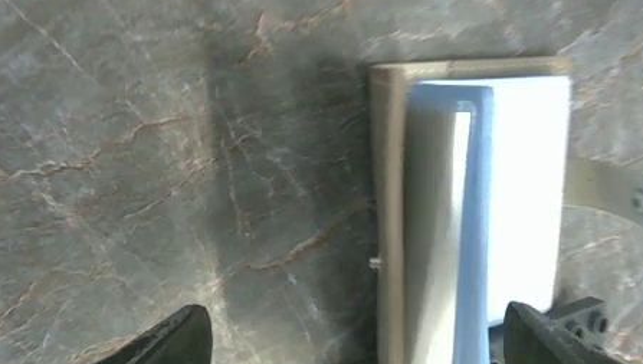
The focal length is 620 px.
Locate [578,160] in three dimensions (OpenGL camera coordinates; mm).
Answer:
(112, 9, -264)

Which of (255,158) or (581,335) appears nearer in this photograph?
(255,158)

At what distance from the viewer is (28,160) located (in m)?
0.166

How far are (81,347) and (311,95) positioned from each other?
0.102 m

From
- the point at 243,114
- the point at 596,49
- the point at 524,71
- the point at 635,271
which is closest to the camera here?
the point at 243,114

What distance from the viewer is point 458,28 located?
225 mm

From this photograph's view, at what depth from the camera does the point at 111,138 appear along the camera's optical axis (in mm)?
175

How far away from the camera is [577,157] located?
0.264 metres

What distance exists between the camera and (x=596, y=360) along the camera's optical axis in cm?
10.0

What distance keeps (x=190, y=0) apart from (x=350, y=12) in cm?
5.1

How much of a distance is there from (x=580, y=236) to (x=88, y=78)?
21.3cm

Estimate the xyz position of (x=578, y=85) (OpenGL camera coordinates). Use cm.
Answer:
(10.8, 4.0, -25.8)

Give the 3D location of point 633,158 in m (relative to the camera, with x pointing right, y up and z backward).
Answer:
(0.146, 0.011, -0.284)

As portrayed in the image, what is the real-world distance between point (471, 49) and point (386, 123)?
58mm

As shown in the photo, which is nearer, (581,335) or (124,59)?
(124,59)

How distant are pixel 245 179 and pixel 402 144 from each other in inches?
1.94

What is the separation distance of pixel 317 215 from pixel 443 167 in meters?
0.056

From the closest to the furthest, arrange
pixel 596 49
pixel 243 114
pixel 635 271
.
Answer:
pixel 243 114 < pixel 596 49 < pixel 635 271

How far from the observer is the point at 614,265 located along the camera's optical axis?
289 millimetres

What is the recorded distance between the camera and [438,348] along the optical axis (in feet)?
0.566

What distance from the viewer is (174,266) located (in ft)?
0.616

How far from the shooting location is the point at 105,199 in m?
0.176

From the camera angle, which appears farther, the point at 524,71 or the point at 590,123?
the point at 590,123
